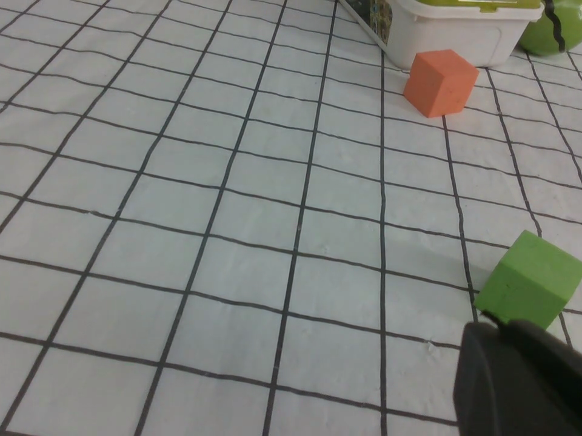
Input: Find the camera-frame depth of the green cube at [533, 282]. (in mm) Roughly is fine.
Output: 254 mm
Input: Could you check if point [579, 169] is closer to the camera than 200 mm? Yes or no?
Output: no
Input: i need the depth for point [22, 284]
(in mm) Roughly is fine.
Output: 241 mm
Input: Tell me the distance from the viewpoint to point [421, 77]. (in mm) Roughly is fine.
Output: 411 mm
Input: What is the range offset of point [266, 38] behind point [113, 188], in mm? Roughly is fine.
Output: 167 mm
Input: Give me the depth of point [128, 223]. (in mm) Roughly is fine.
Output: 280 mm
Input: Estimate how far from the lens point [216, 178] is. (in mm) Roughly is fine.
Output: 318 mm
